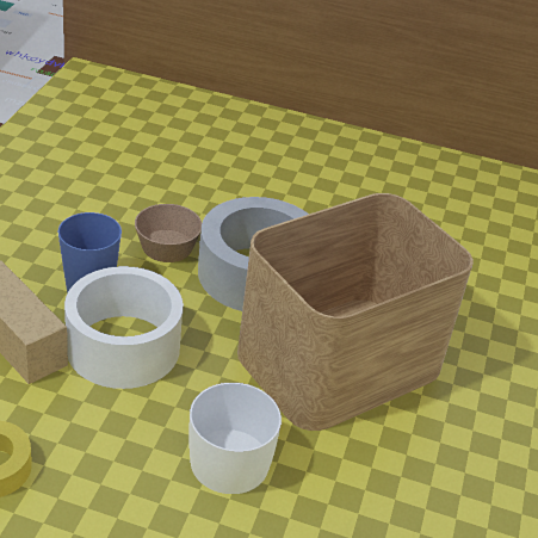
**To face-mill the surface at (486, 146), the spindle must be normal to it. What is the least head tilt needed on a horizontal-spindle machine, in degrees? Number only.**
0

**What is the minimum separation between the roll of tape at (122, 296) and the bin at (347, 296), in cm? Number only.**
5

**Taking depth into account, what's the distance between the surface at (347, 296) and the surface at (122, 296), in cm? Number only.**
20

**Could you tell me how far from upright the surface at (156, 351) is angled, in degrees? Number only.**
0

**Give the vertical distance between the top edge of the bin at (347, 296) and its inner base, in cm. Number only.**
12

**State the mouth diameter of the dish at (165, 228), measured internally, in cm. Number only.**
6

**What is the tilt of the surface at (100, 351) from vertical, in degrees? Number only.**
0

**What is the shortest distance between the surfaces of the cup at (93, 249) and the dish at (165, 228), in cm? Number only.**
4

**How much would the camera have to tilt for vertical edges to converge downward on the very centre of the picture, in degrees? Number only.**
51

